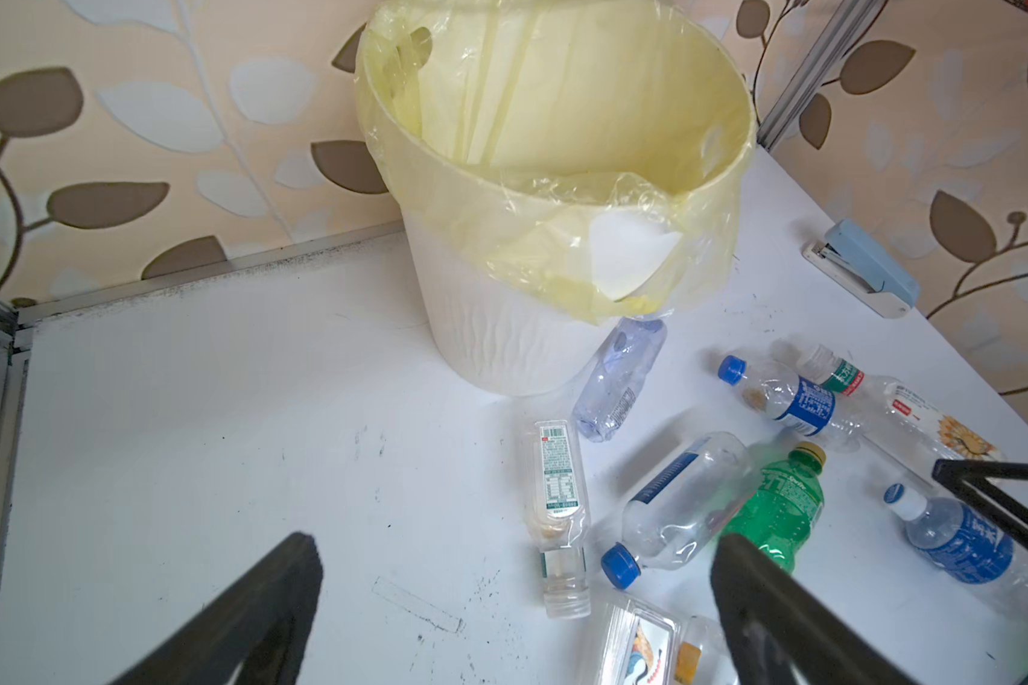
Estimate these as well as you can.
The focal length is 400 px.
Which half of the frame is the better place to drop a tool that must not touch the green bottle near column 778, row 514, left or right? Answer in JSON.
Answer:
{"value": "left"}
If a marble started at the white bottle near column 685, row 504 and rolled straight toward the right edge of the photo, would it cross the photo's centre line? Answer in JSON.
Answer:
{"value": "no"}
